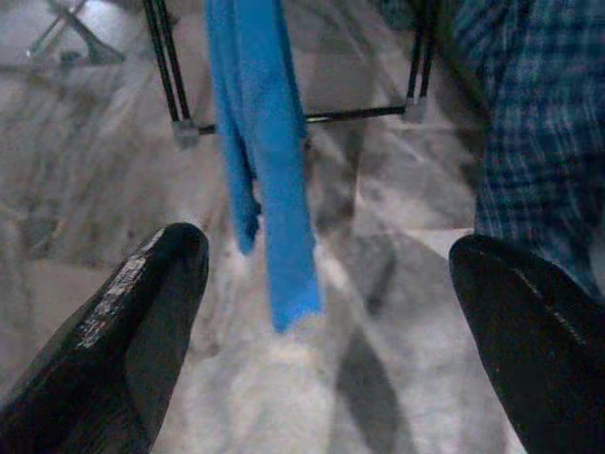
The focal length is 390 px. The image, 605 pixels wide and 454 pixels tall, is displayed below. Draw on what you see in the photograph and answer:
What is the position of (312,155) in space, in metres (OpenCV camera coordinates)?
(0.013, -0.173, 0.923)

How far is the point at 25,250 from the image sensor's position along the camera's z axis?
78.2cm

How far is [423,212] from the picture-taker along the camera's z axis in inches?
34.09

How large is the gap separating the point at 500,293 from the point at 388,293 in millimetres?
713

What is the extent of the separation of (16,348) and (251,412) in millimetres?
442

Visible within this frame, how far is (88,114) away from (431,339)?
94.6 centimetres

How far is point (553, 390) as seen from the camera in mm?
64

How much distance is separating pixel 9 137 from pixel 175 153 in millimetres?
395

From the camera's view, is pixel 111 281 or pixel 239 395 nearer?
pixel 111 281

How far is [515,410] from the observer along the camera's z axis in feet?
0.242

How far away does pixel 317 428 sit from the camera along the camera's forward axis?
0.651 meters

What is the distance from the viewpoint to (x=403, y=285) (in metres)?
0.782

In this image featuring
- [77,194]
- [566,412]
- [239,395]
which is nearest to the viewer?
[566,412]

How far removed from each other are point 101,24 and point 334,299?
1044 millimetres

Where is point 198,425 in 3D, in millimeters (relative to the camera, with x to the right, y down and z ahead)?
(-181, 329, 643)

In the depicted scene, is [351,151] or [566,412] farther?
[351,151]

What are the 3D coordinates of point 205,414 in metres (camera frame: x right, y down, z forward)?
(-0.172, 0.315, 0.651)

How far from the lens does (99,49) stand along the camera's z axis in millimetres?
930

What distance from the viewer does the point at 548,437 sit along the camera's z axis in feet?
0.215

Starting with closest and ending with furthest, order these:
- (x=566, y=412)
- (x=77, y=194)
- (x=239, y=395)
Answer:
(x=566, y=412), (x=239, y=395), (x=77, y=194)

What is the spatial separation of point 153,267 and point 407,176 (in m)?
0.887

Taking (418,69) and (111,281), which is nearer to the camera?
(111,281)

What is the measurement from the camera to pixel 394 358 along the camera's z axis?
712mm
